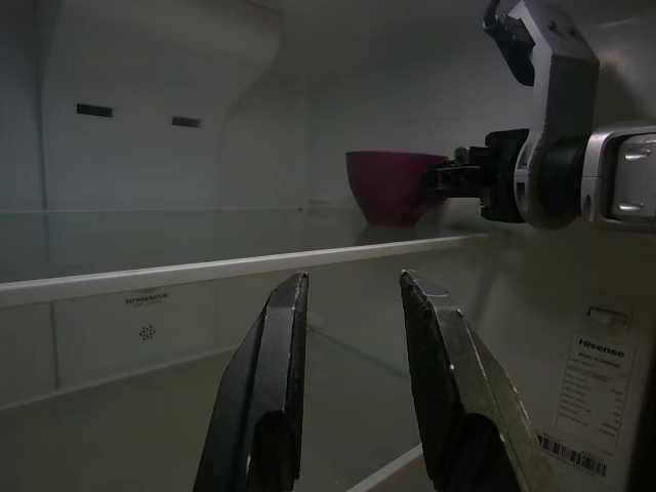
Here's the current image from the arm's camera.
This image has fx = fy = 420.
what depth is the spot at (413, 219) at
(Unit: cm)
Roughly 37.6 cm.
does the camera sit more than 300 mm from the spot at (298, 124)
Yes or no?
Yes.
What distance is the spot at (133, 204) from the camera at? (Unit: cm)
Roughly 42.0 cm.
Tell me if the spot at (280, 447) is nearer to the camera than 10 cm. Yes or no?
Yes.
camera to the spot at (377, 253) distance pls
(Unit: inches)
Roughly 10.1 in.
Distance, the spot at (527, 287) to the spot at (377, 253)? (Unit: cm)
Roughly 18.2 cm.
